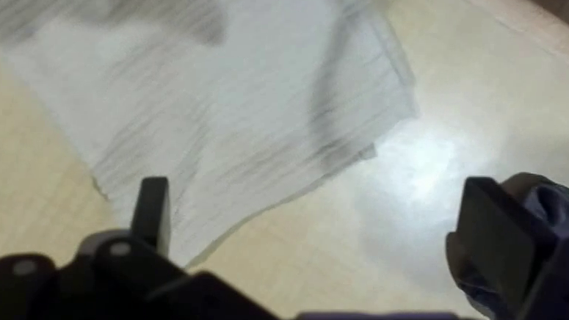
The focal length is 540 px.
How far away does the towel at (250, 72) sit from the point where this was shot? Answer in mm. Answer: 313
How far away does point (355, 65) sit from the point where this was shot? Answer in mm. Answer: 318
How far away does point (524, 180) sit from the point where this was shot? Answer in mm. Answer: 360
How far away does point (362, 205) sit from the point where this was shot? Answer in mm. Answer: 352
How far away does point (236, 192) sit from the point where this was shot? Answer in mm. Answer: 326
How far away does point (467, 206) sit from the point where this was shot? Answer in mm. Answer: 166
